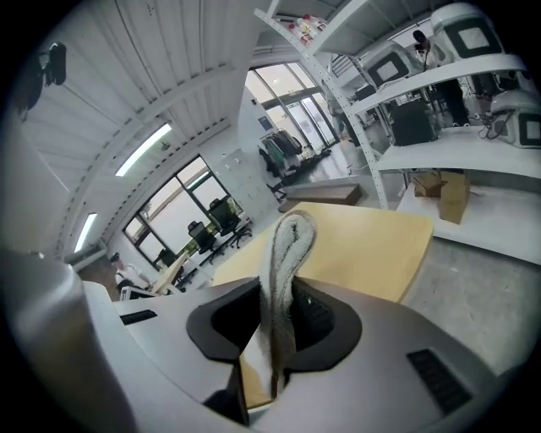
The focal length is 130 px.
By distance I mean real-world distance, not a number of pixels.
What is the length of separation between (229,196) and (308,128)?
3.82 m

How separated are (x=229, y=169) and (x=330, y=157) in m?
2.69

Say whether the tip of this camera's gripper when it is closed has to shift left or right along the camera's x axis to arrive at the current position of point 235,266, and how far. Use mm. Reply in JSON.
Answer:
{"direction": "left", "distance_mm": 170}

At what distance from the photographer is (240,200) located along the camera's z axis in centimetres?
316.6

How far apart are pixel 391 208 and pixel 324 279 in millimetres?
1439

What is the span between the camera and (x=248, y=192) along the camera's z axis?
3185mm

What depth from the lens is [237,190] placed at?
309.3 cm

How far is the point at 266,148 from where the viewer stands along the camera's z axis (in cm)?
331.8

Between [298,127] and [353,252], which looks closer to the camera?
[353,252]

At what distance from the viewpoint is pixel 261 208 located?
11.091 feet

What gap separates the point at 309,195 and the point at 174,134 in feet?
10.49

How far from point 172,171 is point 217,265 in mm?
2889

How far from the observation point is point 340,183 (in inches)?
71.48

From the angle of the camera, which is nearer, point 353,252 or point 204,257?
point 353,252

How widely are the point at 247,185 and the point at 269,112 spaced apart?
9.242ft

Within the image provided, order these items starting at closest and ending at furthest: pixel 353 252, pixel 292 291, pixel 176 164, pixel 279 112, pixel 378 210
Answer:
pixel 292 291 → pixel 353 252 → pixel 378 210 → pixel 176 164 → pixel 279 112

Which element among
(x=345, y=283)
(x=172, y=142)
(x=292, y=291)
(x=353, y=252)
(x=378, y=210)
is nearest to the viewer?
(x=292, y=291)

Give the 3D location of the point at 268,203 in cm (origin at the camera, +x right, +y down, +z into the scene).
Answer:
(-21.6, -32.4, 341.9)

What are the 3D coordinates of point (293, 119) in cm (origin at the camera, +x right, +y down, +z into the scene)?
(61.6, -342.3, 392.7)

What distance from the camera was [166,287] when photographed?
112.8 cm

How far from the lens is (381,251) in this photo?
0.672 ft

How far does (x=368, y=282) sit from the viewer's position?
7.06 inches

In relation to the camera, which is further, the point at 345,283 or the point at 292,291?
the point at 345,283

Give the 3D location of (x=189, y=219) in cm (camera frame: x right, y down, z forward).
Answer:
(-257.5, 12.0, 337.7)

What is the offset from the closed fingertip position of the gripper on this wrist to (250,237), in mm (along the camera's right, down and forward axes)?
(-583, 447, 2763)

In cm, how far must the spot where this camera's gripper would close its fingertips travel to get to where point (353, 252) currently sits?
22.9

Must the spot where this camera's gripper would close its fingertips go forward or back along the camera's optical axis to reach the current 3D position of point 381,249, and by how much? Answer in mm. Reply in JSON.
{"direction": "forward", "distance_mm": 101}
